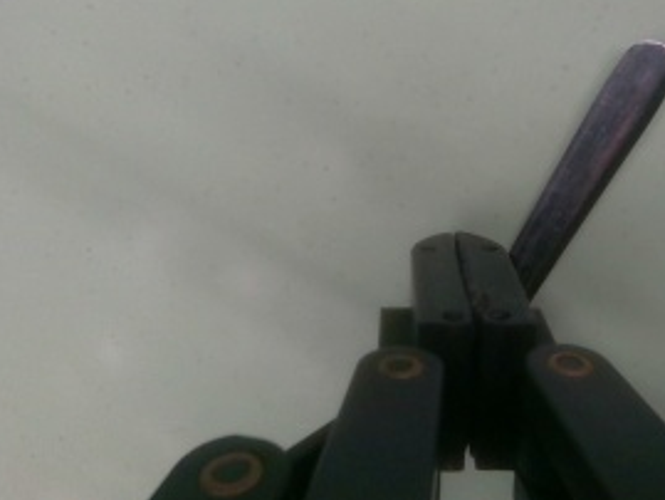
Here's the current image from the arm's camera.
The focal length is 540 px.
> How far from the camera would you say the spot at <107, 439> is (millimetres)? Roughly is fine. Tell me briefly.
Roughly 140 mm.
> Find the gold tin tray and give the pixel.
This image doesn't seem to have a gold tin tray in it.
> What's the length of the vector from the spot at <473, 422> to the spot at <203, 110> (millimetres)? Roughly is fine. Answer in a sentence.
I get 82 mm.
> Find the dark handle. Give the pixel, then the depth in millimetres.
<592, 152>, 91 mm
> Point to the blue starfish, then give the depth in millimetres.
This photo doesn't show any blue starfish.
